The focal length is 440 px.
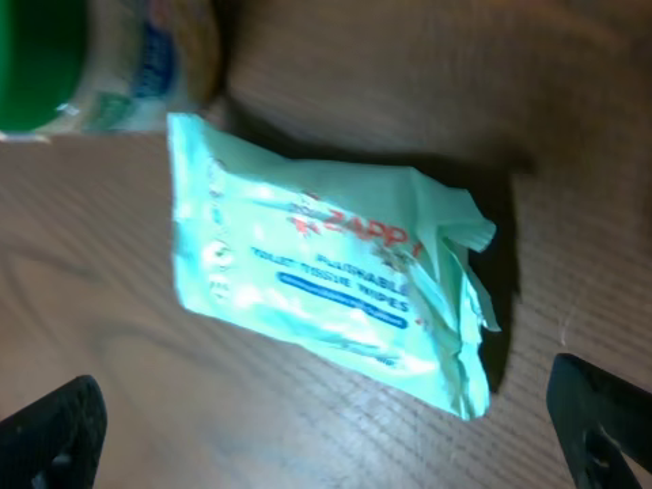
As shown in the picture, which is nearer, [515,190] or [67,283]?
[515,190]

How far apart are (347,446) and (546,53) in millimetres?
162

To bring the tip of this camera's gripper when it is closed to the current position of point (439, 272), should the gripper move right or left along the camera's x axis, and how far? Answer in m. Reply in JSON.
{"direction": "right", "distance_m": 0.034}

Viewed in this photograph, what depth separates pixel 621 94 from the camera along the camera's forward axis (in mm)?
120

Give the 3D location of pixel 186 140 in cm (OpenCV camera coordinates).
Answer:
(-5.2, -3.9, 16.4)

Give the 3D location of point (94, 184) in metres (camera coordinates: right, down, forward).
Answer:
(-0.120, -0.031, 0.224)

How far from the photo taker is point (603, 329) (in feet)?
0.440

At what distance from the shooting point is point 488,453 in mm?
160

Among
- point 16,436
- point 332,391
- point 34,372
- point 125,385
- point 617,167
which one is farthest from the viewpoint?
point 34,372

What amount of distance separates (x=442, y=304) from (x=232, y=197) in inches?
3.10

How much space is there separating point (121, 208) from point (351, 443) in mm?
156

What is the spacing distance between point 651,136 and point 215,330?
0.589 ft

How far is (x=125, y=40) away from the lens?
0.128 metres

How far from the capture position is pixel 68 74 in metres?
0.119

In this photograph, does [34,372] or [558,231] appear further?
[34,372]

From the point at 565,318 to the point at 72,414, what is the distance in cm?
13.5

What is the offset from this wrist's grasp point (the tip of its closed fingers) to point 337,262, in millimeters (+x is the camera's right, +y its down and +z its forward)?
(6, -29, 44)

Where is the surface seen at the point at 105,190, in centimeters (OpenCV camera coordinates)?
(-11.3, -2.7, 22.1)

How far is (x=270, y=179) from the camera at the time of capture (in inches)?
5.71

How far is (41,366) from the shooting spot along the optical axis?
0.289 meters

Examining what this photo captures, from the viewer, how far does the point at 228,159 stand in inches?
6.07

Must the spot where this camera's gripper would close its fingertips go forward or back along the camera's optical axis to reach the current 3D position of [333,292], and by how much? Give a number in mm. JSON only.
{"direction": "forward", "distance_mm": 49}

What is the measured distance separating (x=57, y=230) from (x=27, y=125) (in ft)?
0.467

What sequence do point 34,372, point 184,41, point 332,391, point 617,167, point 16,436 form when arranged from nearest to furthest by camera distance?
point 16,436, point 617,167, point 184,41, point 332,391, point 34,372

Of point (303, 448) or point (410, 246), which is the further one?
point (303, 448)

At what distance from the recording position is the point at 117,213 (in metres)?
0.221

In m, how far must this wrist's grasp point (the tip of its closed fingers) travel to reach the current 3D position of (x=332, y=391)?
0.094
